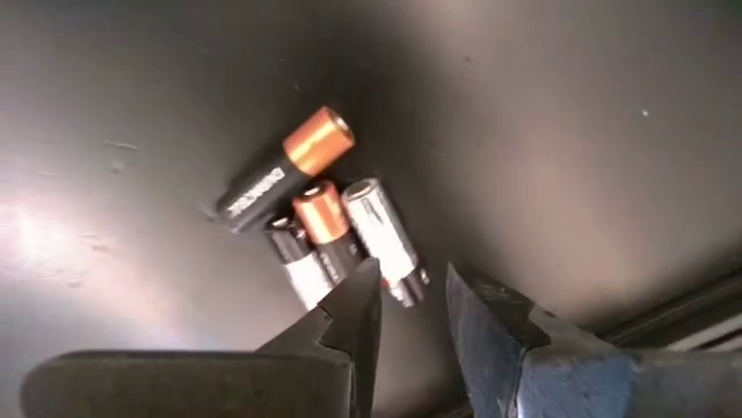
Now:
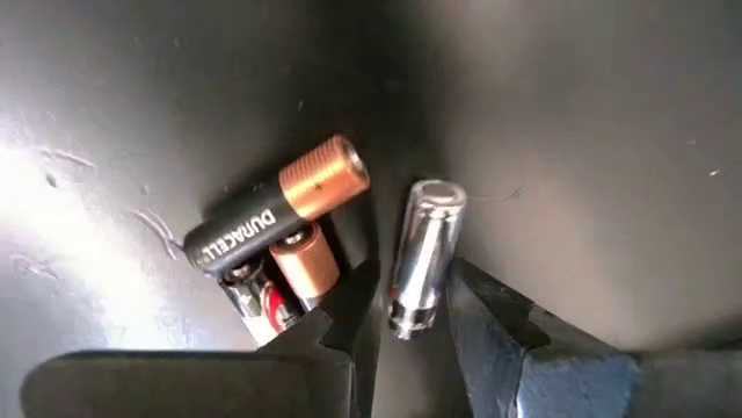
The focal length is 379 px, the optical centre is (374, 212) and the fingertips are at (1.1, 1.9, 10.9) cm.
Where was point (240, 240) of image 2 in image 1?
[258, 195]
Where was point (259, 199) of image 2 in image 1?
[269, 161]
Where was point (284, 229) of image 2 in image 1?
[295, 183]
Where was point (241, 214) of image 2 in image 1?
[257, 175]
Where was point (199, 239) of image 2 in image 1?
[226, 201]
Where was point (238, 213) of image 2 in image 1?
[255, 174]
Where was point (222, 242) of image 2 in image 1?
[243, 199]
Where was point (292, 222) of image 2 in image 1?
[299, 177]
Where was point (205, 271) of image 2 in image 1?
[233, 226]
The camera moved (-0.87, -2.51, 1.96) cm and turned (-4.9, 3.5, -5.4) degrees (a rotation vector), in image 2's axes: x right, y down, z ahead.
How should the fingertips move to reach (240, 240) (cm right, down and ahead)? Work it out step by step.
Same point in image 1: (258, 195)
Lens distortion: small
Corrected for the turn = (258, 195) rotated by (4.9, -3.5, 5.4) degrees = (235, 149)
Parallax in y = 149 − 240 = -91 px
Pixels from centre = 149 − 212 = -63 px
Depth = (focal length × move down − pixels from centre × move ahead) ÷ parallax = (379 × (-2.51) − (-63) × 1.96) ÷ (-91) = (-951.29 − (-123.48)) ÷ (-91) = -827.81 ÷ (-91) = 9.1 cm
Right of the camera = (x − centre x) × depth ÷ focal length = (240 − 374) × 9.1 ÷ 379 = -3.2 cm
Down from the camera = (y − centre y) × depth ÷ focal length = (240 − 212) × 9.1 ÷ 379 = 0.7 cm
Offset = (right, down, depth) − fingertips = (-3.2, 0.7, 9.1) − (1.1, 1.9, 10.9) = (-4.3, -1.2, -1.8) cm
Would closing now pinch that exact spot? maybe
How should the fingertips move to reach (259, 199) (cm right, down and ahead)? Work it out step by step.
Same point in image 1: (269, 161)
Lens distortion: small
Corrected for the turn = (269, 161) rotated by (4.9, -3.5, 5.4) degrees = (249, 115)
Parallax in y = 115 − 199 = -84 px
Pixels from centre = 115 − 212 = -97 px
Depth = (focal length × move down − pixels from centre × move ahead) ÷ parallax = (379 × (-2.51) − (-97) × 1.96) ÷ (-84) = (-951.29 − (-190.12)) ÷ (-84) = -761.17 ÷ (-84) = 9.1 cm
Right of the camera = (x − centre x) × depth ÷ focal length = (259 − 374) × 9.1 ÷ 379 = -2.8 cm
Down from the camera = (y − centre y) × depth ÷ focal length = (199 − 212) × 9.1 ÷ 379 = -0.3 cm
Offset = (right, down, depth) − fingertips = (-2.8, -0.3, 9.1) − (1.1, 1.9, 10.9) = (-3.9, -2.2, -1.8) cm
Would closing now pinch that exact spot? no
